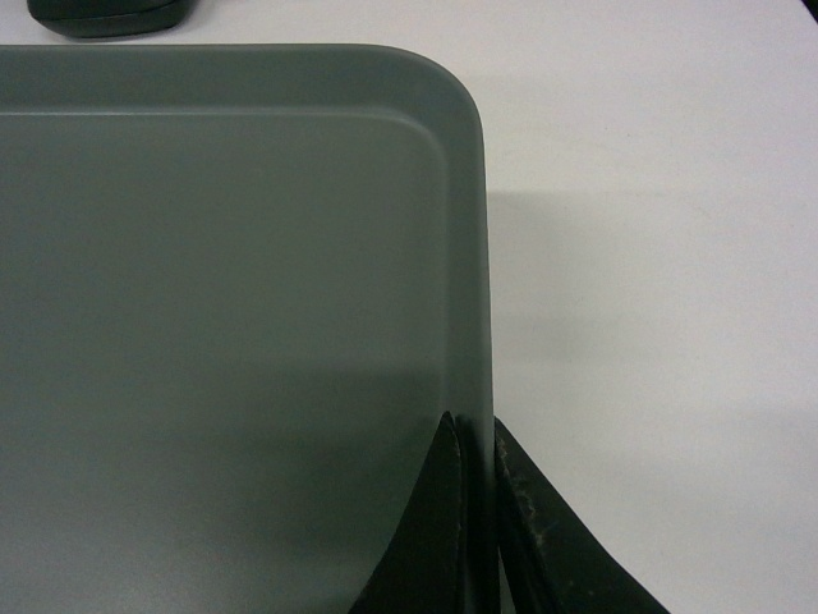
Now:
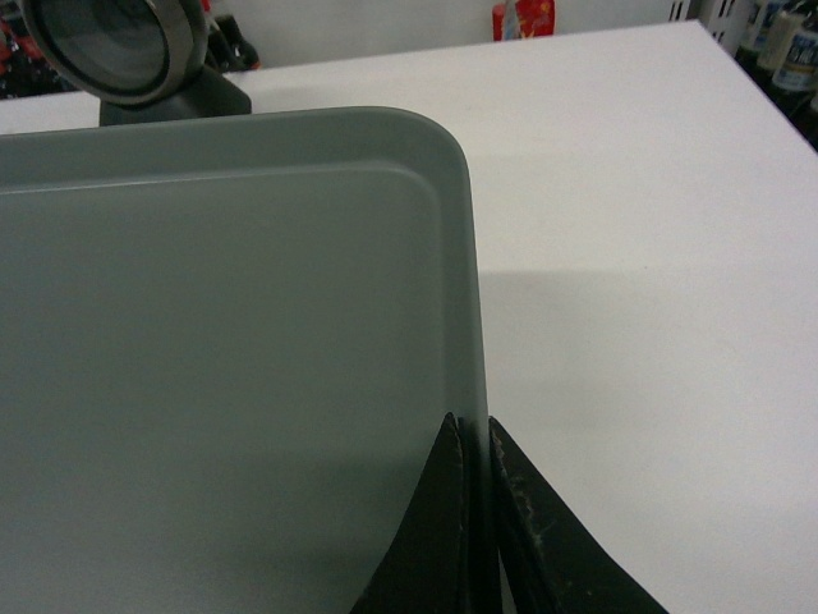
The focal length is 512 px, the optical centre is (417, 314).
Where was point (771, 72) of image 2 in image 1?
out of view
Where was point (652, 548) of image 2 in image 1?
[613, 398]
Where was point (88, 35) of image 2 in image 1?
out of view
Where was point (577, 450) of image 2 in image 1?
[548, 314]
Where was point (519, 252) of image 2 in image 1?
[500, 127]
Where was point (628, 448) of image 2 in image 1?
[597, 312]
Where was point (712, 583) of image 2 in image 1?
[664, 426]
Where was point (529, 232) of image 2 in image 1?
[512, 107]
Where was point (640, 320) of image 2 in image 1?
[618, 195]
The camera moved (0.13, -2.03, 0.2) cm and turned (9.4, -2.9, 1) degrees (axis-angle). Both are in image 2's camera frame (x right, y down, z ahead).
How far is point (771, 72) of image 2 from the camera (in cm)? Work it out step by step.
Match in image 1: out of view, so can't triangulate
Depth ≈ 75.0 cm
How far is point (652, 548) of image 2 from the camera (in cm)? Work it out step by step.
Match in image 1: (613, 398)
Lens distortion: small
Without the rotation = (613, 398) rotated by (-9.4, 2.9, -1) degrees = (655, 486)
Shift in y = 486 - 548 = -62 px
Pixels from centre = 486 - 314 = 172 px
Depth = (focal length × move down - pixels from centre × move ahead) / shift = (512 × (-2.03) - 172 × 0.2) / (-62) = (-1039.36 - 34.4) / (-62) = -1073.76 / (-62) = 17.3 cm
